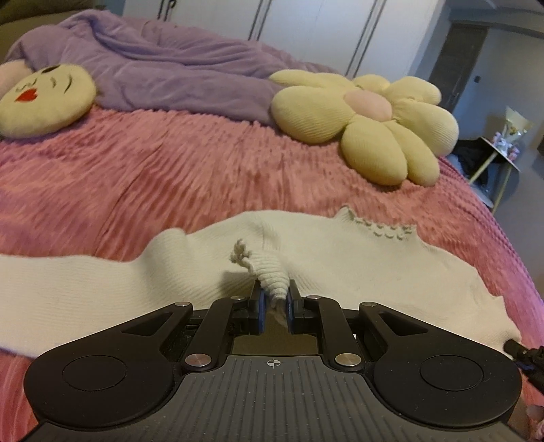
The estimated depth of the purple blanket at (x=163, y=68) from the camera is 52 cm.
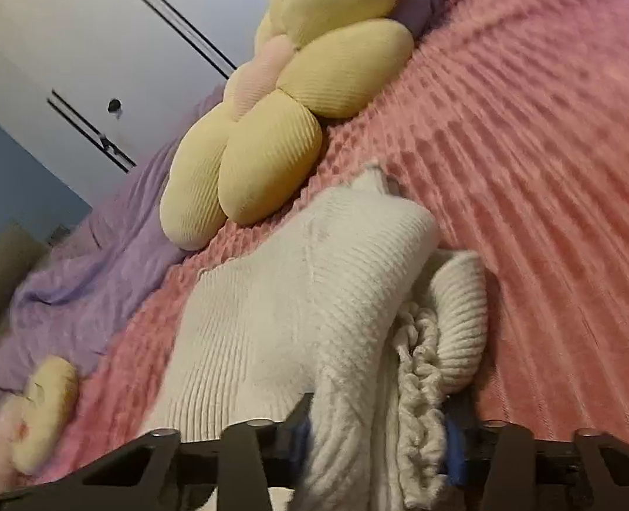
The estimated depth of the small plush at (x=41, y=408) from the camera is 68 cm.
